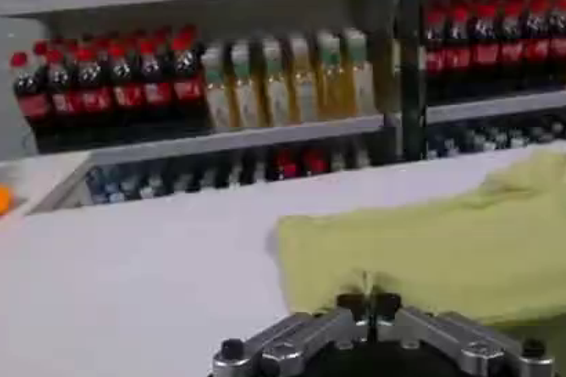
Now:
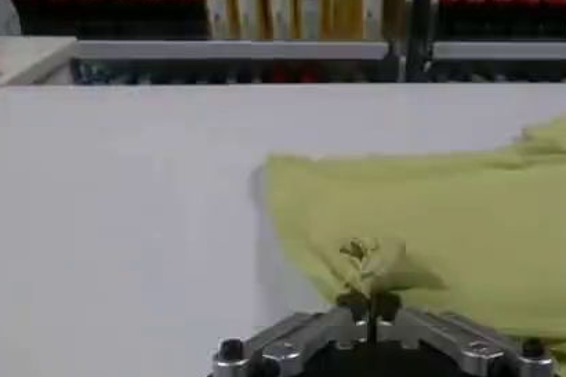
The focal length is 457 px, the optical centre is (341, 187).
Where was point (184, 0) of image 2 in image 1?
[187, 101]
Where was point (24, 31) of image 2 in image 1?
[40, 147]
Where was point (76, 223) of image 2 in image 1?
[116, 357]
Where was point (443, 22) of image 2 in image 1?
[432, 89]
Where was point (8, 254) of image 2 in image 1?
out of view
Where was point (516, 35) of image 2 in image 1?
[504, 91]
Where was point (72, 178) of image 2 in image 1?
[106, 308]
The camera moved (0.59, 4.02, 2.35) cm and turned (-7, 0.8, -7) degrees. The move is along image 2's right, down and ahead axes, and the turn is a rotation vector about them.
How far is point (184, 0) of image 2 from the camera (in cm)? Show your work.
Same point in image 1: (187, 101)
Lens distortion: small
Corrected for the turn = (187, 101) rotated by (7, -0.8, 7) degrees = (190, 22)
Parallax in y = 22 - 0 = 22 px
Pixels from centre = 22 - 187 = -165 px
Depth = (focal length * move down - pixels from centre * move ahead) / parallax = (457 * 4.02 - (-165) * 2.35) / 22 = (1837.14 - (-387.75)) / 22 = 2224.89 / 22 = 101.1 cm
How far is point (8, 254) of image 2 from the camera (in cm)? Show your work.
Same point in image 1: out of view, so can't triangulate
Depth by eye ≈ 30.8 cm
